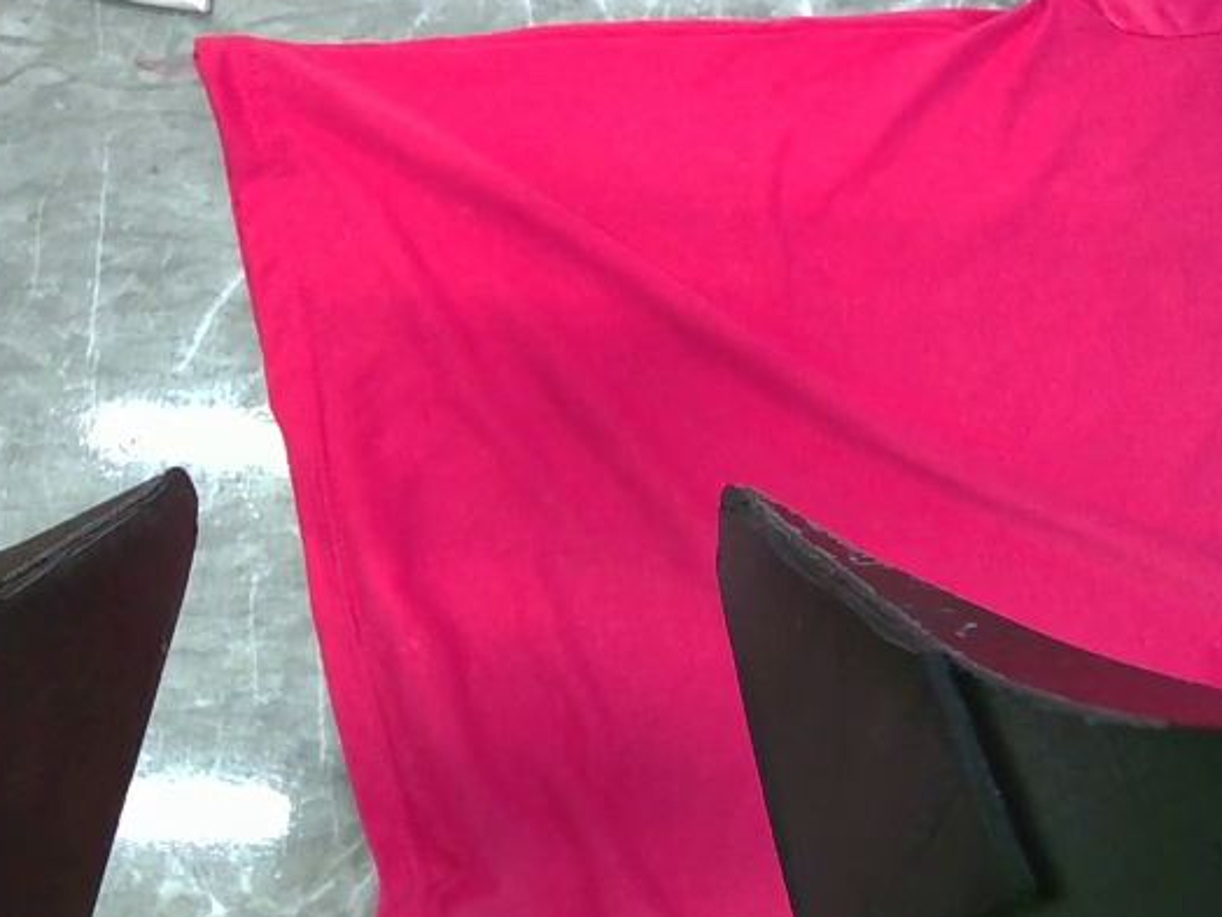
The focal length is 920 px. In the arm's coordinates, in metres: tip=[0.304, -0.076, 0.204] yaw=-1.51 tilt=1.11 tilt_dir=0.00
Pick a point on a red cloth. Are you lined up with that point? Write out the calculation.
Red cloth: at (894, 274)
Spot straight below the gripper: (407, 556)
Error right in the image ~ 0.193 m
Error up in the image ~ 0.116 m
Image right, in the arm's axes = (cos(yaw), sin(yaw)) = (cos(-1.51), sin(-1.51)) = (0.061, -0.998)
Image up, in the arm's axes = (-sin(yaw), cos(yaw)) = (0.998, 0.061)
Move = error right * image right + error up * image up = 0.193 * (0.061, -0.998) + 0.116 * (0.998, 0.061) = (0.128, -0.186) m
Goal = tip + move = (0.304, -0.076) + (0.128, -0.186) = (0.432, -0.262) m
Length of the move = sqrt(0.128**2 + (-0.186)**2) = 0.226 m
Lined up (within 0.02 m)? 0.226 >= 0.02, so no
